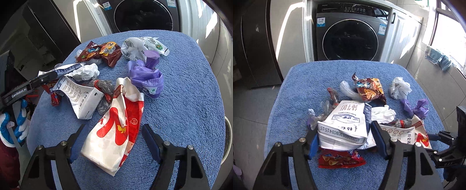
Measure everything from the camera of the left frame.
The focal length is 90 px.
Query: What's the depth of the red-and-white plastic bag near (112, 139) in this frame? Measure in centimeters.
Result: 10.8 centimeters
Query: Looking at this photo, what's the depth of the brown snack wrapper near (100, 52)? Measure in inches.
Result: 7.4 inches
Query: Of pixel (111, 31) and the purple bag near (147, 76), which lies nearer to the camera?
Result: the purple bag near (147, 76)
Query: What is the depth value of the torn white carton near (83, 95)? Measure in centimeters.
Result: 14.4 centimeters
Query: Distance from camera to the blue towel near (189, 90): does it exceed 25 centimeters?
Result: no
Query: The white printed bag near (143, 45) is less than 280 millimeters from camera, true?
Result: yes
